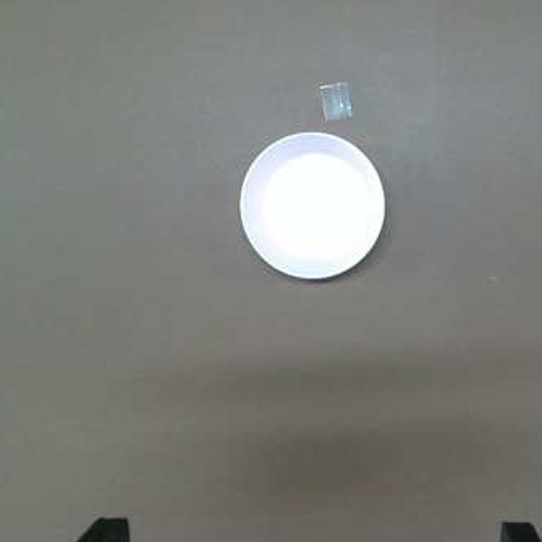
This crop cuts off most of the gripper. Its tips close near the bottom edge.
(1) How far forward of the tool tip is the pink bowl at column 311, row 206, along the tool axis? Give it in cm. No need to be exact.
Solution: 40cm
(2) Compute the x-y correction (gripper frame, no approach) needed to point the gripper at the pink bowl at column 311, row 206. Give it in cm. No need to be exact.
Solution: 3cm to the left; 11cm up
